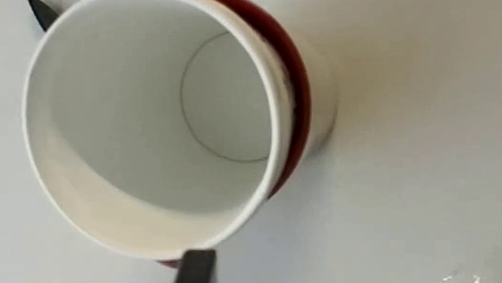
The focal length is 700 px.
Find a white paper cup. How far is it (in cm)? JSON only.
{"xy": [179, 102], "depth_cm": 32.5}
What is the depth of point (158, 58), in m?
0.289
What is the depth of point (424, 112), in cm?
34.5
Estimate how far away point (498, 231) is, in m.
0.345
